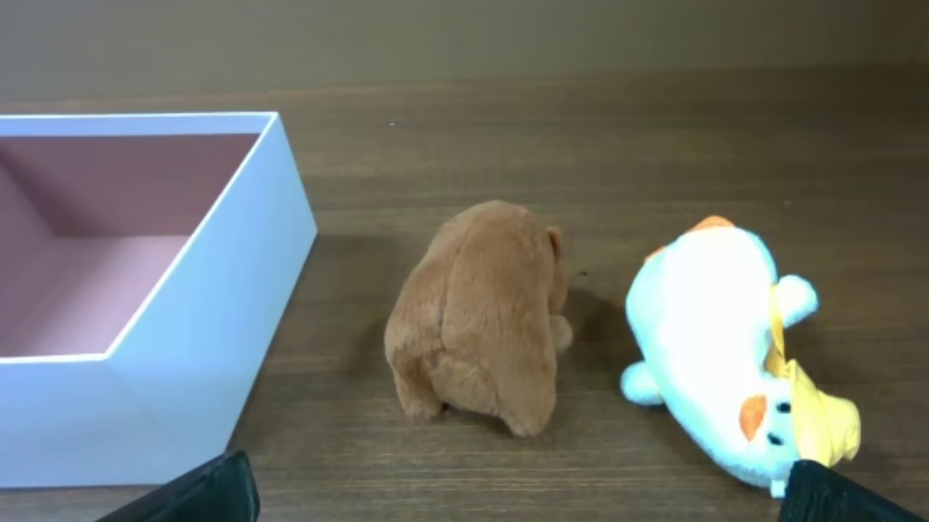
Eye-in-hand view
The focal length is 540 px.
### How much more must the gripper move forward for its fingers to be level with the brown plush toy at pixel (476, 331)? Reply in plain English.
12.5 cm or so.

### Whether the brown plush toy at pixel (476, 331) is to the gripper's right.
no

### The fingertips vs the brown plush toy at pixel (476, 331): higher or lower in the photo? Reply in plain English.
In the photo, the fingertips appear lower than the brown plush toy at pixel (476, 331).

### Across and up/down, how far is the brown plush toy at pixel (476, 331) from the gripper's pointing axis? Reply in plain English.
It's 2.3 cm left and 4.1 cm down.

